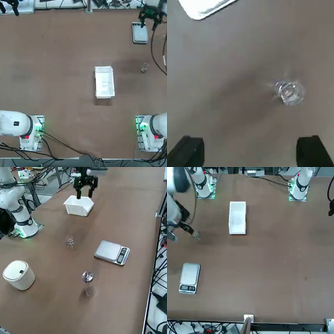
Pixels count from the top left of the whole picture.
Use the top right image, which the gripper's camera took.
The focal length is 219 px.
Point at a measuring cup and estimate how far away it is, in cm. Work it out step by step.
Location: (287, 92)
Edges: (289, 80), (289, 105)
Apparent size = 105 - 80 = 25 px
Real size ≈ 5.7 cm
Depth = focal length × real size / apparent size = 219 × 5.7 / 25 = 49.9 cm
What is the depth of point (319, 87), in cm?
52.7
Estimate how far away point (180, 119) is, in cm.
44.3
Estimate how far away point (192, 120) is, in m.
0.450
